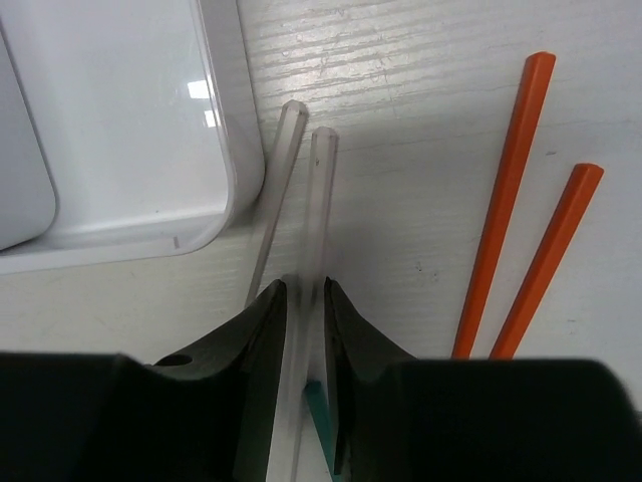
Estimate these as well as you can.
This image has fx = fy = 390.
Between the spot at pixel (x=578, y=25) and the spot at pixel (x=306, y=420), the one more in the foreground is the spot at pixel (x=578, y=25).
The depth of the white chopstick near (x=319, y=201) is 14.0 cm.
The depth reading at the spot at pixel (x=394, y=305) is 15.0 cm.
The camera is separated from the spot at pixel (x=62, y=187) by 14.1 cm.
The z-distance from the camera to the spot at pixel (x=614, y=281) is 14.3 cm.
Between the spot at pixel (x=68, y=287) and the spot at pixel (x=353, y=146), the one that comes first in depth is the spot at pixel (x=353, y=146).
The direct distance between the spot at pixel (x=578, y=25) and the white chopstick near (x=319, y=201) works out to 9.8 cm.
